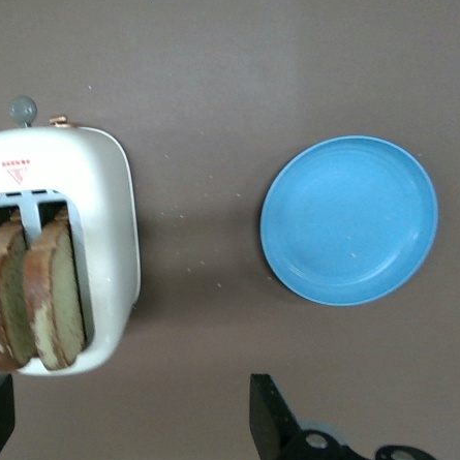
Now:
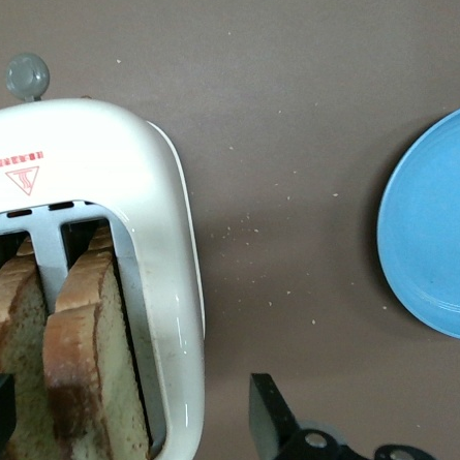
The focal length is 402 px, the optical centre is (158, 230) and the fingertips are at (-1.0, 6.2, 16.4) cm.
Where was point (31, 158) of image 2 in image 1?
[22, 163]
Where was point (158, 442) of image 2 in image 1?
[89, 340]
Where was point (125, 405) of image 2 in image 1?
[68, 307]
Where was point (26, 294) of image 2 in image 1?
[16, 241]
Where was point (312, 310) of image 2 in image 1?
[218, 277]
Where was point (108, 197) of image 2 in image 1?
[66, 190]
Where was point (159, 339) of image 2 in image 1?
[92, 275]
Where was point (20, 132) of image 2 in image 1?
[17, 147]
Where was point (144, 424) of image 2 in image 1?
[81, 327]
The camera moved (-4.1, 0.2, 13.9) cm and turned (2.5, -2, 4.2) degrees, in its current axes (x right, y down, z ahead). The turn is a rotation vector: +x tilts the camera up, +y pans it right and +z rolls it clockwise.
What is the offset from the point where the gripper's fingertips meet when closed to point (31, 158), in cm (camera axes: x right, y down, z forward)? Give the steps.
Match in image 1: (22, 163)
Lens distortion: small
Without the rotation = (22, 163) rotated by (-2.5, 2, -4.2) degrees = (34, 191)
Parallax in y = 191 - 158 = 33 px
Pixels from centre = 191 - 230 = -39 px
Depth = (focal length * move down - pixels from centre * move ahead) / parallax = (402 * 0.2 - (-39) * 13.9) / 33 = (80.4 - (-542.1)) / 33 = 622.5 / 33 = 18.9 cm
Right of the camera = (x - centre x) * depth / focal length = (31 - 158) * 18.9 / 402 = -6.0 cm
Down from the camera = (y - centre y) * depth / focal length = (158 - 230) * 18.9 / 402 = -3.4 cm
From the fingertips = (right, down, depth) - fingertips = (-6.0, -3.4, 18.9) - (-1.0, 6.2, 16.4) = (-5.0, -9.6, 2.5) cm
Between the fingers? no
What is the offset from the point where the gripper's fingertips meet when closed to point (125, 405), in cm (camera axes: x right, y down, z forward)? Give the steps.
Match in image 1: (68, 307)
Lens distortion: small
Without the rotation = (68, 307) rotated by (-2.5, 2, -4.2) degrees = (88, 331)
Parallax in y = 331 - 405 = -74 px
Pixels from centre = 331 - 230 = 101 px
Depth = (focal length * move down - pixels from centre * move ahead) / parallax = (402 * 0.2 - 101 * 13.9) / (-74) = (80.4 - 1403.9) / (-74) = -1323.5 / (-74) = 17.9 cm
Right of the camera = (x - centre x) * depth / focal length = (125 - 158) * 17.9 / 402 = -1.5 cm
Down from the camera = (y - centre y) * depth / focal length = (405 - 230) * 17.9 / 402 = 7.8 cm
From the fingertips = (right, down, depth) - fingertips = (-1.5, 7.8, 17.9) - (-1.0, 6.2, 16.4) = (-0.5, 1.6, 1.5) cm
Between the fingers? maybe
